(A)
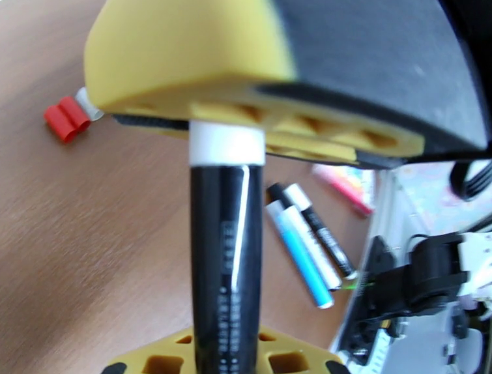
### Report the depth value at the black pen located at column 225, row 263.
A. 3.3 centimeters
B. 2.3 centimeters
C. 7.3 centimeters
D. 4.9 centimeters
D

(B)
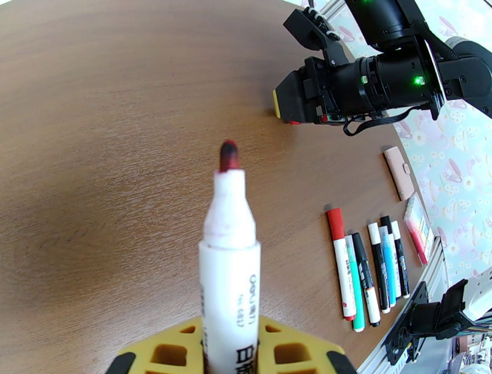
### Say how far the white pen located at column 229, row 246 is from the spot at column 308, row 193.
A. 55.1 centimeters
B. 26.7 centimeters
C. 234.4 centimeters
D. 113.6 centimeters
B

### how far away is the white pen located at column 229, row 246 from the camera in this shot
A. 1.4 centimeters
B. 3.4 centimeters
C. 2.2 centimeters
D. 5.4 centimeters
D

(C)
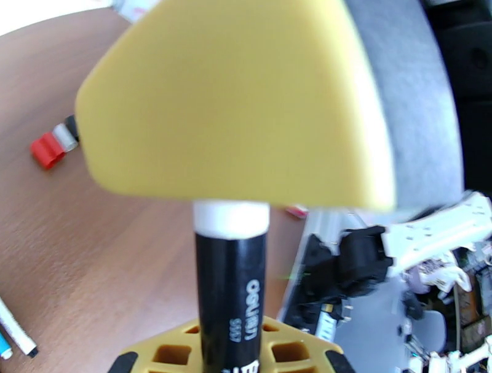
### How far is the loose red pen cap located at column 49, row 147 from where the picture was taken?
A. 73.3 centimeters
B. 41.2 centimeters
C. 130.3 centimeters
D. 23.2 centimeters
D

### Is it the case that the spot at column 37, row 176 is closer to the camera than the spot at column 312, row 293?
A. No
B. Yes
B

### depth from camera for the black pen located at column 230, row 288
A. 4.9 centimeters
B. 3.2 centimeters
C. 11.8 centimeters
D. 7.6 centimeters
A

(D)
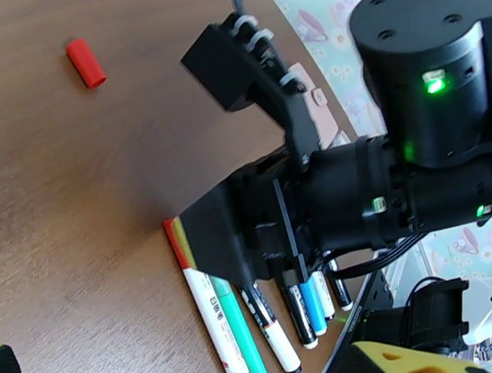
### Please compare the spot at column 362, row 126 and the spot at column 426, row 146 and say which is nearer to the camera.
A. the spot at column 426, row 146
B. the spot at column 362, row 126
A

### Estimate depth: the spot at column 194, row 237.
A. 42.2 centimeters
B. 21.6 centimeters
B

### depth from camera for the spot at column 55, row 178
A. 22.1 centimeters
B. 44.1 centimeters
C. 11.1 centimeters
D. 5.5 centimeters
A

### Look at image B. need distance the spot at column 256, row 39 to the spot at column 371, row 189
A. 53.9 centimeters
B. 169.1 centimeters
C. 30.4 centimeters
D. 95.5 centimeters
C

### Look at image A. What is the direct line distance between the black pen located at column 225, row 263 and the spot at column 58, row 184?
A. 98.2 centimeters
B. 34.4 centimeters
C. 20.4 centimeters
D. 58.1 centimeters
C

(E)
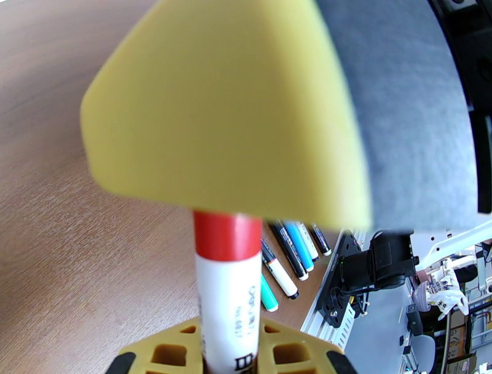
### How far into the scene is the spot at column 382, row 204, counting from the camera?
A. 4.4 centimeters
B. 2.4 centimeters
B

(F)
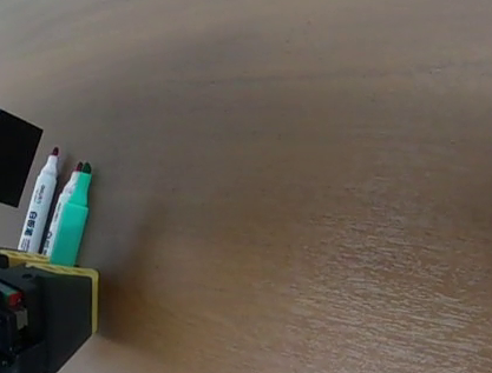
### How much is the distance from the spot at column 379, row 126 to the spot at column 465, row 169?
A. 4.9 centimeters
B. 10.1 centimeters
A

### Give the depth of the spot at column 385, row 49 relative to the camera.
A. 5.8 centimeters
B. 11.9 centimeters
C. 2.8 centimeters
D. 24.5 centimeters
D

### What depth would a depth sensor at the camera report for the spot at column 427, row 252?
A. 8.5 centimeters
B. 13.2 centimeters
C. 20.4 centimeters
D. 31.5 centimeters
C

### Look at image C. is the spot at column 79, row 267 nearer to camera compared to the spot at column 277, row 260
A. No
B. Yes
B

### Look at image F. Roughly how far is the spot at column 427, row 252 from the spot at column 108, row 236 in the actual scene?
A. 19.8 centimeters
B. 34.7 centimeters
A

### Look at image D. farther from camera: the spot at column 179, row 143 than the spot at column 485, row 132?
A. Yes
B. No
A

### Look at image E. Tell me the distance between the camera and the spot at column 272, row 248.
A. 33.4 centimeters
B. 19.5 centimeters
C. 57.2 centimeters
A

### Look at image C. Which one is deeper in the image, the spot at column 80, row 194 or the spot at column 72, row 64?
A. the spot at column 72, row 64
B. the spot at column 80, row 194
A

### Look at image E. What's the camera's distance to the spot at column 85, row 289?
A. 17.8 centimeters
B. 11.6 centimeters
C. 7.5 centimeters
A

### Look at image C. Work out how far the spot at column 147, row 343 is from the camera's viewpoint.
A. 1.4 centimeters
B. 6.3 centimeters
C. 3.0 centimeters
B

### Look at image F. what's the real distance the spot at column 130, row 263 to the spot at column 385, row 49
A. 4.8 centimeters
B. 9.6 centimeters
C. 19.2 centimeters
C

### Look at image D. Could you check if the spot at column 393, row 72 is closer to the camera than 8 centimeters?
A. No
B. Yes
A

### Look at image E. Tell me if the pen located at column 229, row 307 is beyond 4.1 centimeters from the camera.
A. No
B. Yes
B

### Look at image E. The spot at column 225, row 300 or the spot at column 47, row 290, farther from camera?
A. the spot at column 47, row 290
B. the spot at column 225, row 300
A

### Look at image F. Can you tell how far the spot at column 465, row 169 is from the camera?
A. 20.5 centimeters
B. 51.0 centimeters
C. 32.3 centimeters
A

